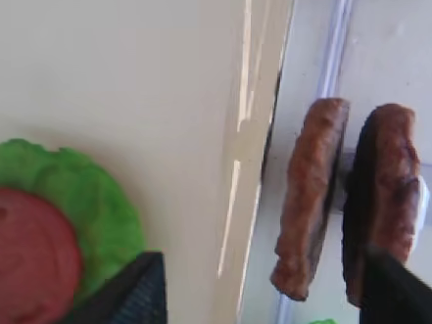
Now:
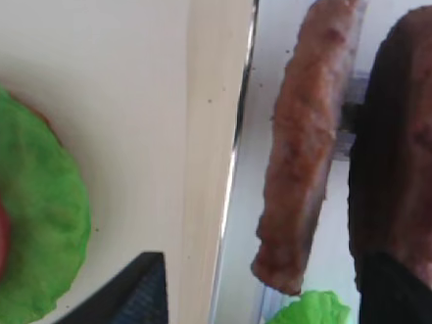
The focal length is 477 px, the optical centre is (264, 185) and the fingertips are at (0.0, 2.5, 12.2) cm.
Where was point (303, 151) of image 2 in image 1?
[307, 191]
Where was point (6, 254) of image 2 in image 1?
[77, 285]
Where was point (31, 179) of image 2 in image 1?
[103, 226]
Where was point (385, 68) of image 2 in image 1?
[363, 143]
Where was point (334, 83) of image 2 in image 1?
[326, 150]
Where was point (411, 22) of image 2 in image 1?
[378, 113]
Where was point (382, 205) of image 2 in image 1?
[362, 231]
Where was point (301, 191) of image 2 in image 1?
[306, 215]
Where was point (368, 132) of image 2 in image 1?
[355, 189]
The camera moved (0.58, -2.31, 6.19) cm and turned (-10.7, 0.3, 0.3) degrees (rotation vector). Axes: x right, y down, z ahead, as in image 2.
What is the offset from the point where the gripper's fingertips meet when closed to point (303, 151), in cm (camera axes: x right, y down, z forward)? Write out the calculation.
In image 1: (307, 191)
Lens distortion: small
With the camera's turn undone = (307, 191) rotated by (10.7, -0.3, -0.3) degrees = (305, 101)
Shift in y = 101 - 151 = -50 px
Pixels from centre = 101 - 185 = -84 px
Depth = (focal length * move down - pixels from centre * move ahead) / shift = (477 * (-2.31) - (-84) * 6.19) / (-50) = (-1101.87 - (-519.96)) / (-50) = -581.91 / (-50) = 11.6 cm
Right of the camera = (x - centre x) * depth / focal length = (303 - 264) * 11.6 / 477 = 0.9 cm
Down from the camera = (y - centre y) * depth / focal length = (151 - 185) * 11.6 / 477 = -0.8 cm
Offset = (right, down, depth) - fingertips = (0.9, -0.8, 11.6) - (0.0, 2.5, 12.2) = (0.9, -3.3, -0.6) cm
Is that point where the fingertips would close? no
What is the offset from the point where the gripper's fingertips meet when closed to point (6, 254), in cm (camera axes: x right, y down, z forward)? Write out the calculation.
In image 1: (77, 285)
Lens distortion: small
With the camera's turn undone = (77, 285) rotated by (10.7, -0.3, -0.3) degrees = (78, 196)
Shift in x = 78 - 6 = 72 px
Pixels from centre = 78 - 264 = -186 px
Depth = (focal length * move right - pixels from centre * move ahead) / shift = (477 * 0.58 - (-186) * 6.19) / 72 = (276.66 - (-1151.34)) / 72 = 1428 / 72 = 19.8 cm
Right of the camera: about -10.5 cm
Down from the camera: about 2.9 cm
Offset = (right, down, depth) - fingertips = (-10.5, 2.9, 19.8) - (0.0, 2.5, 12.2) = (-10.5, 0.4, 7.6) cm
Is that point where the fingertips would close? no
